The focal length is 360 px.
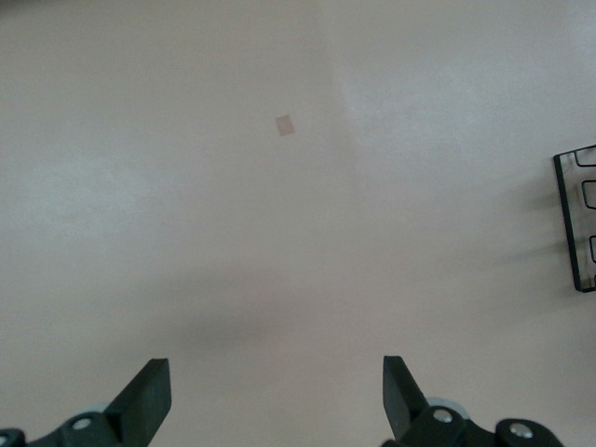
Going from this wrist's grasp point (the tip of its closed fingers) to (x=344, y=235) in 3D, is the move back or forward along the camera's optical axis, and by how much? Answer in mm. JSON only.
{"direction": "forward", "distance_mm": 417}

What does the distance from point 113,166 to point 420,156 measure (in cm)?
49.1

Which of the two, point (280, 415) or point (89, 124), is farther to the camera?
point (280, 415)

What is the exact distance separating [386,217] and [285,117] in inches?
8.80

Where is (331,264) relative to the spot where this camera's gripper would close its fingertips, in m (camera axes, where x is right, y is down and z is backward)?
(0.059, -0.003, -0.422)

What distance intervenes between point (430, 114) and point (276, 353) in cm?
46.0

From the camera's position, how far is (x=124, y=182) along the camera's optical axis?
0.580 m

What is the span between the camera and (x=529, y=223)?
0.572 m

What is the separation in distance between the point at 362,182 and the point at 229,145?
0.218 metres

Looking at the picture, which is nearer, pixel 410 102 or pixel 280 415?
pixel 410 102

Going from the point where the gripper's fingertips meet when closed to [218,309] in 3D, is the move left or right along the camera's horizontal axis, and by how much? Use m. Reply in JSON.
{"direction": "left", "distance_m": 0.127}

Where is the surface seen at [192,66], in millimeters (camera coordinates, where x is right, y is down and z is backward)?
(-169, -251, -560)

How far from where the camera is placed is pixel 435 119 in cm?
56.0

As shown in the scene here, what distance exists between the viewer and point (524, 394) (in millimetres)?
600

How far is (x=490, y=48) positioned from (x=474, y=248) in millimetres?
308

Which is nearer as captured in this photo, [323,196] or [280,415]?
[323,196]

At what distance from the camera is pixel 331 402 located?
61.0cm

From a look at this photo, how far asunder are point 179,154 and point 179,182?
44 mm

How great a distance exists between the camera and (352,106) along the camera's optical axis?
0.560 metres

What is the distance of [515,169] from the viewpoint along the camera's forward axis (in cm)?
56.4

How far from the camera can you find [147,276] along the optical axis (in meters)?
0.596

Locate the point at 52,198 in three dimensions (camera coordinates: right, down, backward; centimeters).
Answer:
(-40.7, -4.7, -58.6)

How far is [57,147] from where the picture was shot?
577 millimetres

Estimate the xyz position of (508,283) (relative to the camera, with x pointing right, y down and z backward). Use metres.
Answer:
(0.338, 0.091, -0.582)

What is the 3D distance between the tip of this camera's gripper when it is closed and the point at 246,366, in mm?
482
